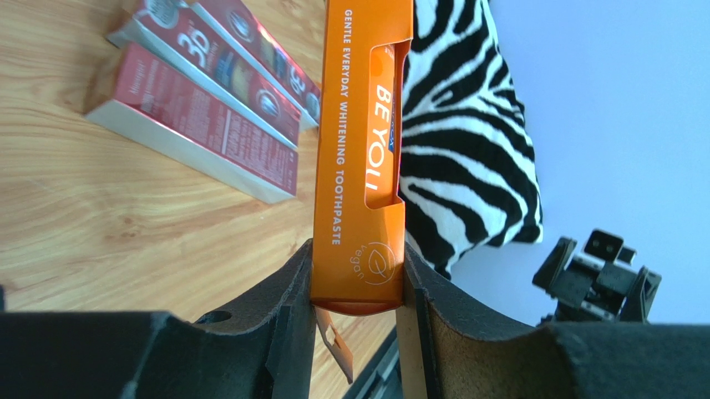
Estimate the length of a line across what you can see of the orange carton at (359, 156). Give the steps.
Actual size ~ 2.9 cm
Edges: (318, 154), (399, 158)
Size in the image = sqrt((399 - 318)**2 + (158 - 154)**2) = 81 px
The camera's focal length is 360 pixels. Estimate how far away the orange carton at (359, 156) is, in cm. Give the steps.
Depth = focal length * actual size / size in the image = 360 * 2.9 / 81 = 12.9 cm
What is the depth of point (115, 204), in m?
0.267
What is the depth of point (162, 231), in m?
0.295
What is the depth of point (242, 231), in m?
0.371
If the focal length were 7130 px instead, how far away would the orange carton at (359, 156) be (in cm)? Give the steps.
Depth = focal length * actual size / size in the image = 7130 * 2.9 / 81 = 255.3 cm
